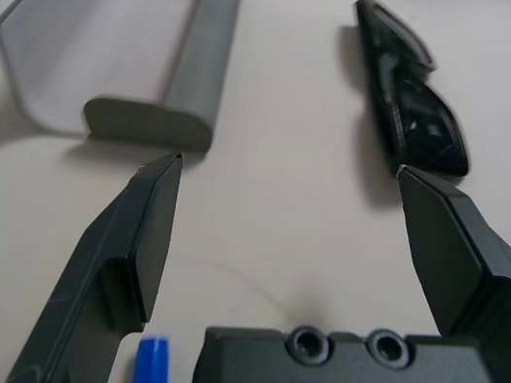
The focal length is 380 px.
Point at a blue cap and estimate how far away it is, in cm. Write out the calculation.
Pixel: (153, 354)
Endpoints: (135, 359), (168, 359)
Apparent size = 168 - 135 = 33 px
Actual size: about 1.1 cm
Distance from the camera = focal length * actual size / apparent size = 380 * 1.1 / 33 = 12.7 cm
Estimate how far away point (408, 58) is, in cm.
23.3
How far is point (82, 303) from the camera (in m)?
0.068
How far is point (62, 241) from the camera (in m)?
0.157
